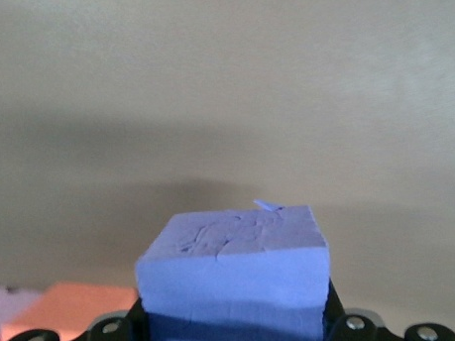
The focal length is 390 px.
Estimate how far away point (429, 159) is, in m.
0.272
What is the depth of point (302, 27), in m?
0.266
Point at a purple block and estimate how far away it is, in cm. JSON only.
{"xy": [233, 282], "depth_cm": 11.9}
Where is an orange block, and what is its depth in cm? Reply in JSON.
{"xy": [68, 306], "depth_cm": 25.1}
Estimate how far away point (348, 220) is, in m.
0.278
